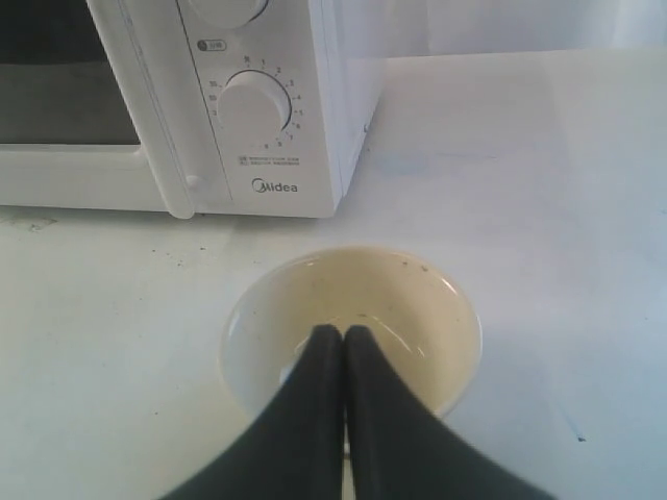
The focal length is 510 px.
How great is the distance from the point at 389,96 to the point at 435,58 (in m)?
0.124

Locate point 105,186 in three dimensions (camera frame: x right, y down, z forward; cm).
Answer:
(-18.2, -3.3, 41.5)

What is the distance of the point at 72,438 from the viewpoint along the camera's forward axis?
282mm

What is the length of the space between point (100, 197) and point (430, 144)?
0.990 ft

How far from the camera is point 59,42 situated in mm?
355

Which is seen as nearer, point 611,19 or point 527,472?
point 527,472

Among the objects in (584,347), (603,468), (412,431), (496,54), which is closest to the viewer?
(412,431)

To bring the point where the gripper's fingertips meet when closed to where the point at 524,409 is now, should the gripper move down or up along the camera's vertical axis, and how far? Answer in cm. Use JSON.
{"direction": "down", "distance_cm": 5.9}

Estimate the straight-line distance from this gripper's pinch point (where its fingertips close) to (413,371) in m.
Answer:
0.182

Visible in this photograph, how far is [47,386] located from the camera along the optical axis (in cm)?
31.1

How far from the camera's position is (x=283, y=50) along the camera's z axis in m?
0.311

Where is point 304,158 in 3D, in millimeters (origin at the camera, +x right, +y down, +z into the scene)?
(-19, -49, 360)

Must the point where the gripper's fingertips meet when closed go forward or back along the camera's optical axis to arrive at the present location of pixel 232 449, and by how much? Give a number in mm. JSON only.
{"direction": "back", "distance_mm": 51}

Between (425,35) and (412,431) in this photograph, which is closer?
(412,431)

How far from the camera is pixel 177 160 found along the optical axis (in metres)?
0.368

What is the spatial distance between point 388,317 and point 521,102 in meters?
0.346

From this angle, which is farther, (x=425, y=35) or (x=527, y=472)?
(x=425, y=35)

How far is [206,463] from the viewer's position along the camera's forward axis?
0.860ft

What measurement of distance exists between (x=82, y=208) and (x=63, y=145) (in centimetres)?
7.4

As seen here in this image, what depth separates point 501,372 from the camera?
0.933ft

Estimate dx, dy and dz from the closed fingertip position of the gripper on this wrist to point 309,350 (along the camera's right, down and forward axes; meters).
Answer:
(-0.006, -0.010, -0.019)

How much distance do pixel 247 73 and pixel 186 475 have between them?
23.0 cm

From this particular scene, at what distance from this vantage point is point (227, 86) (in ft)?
1.057

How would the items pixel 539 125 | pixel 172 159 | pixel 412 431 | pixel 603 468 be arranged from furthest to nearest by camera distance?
pixel 539 125 > pixel 172 159 > pixel 603 468 > pixel 412 431

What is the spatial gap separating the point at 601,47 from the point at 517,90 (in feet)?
0.711

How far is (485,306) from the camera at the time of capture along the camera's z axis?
0.324 m

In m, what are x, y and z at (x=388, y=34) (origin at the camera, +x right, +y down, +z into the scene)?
(0.080, -0.277, 0.739)
